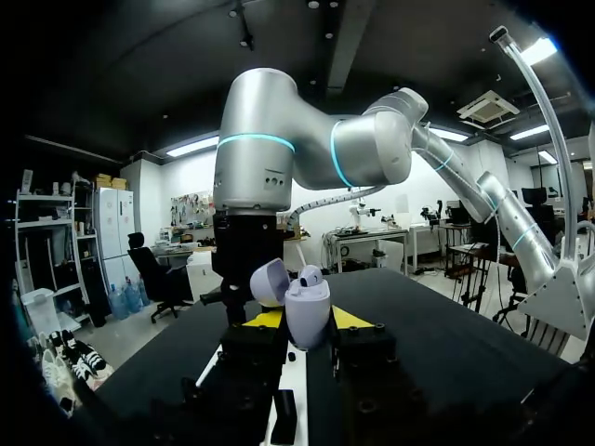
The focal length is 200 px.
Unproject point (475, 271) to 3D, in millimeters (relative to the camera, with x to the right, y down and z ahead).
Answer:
(2467, 567, 2140)

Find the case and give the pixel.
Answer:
(307, 315)

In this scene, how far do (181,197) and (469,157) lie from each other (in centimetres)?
633.8

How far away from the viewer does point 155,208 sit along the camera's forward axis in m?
2.920

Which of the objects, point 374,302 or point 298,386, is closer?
point 298,386

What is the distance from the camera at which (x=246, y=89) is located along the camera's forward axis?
0.179 meters

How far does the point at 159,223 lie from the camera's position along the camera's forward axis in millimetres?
2996

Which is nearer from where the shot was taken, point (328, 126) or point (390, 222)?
point (328, 126)

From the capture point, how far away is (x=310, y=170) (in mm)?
247

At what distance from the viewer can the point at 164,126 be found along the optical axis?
2.510m

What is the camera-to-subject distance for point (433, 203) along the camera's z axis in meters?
3.177

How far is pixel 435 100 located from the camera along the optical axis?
2.610 meters

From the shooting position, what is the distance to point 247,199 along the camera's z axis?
183 millimetres

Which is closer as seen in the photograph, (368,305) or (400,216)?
(368,305)

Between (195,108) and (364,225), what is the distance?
3.625 meters

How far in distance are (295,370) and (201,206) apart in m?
3.488

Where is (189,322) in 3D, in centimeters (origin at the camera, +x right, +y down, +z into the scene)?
(-30.6, 22.3, 38.6)

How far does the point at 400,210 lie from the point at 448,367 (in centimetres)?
291.0
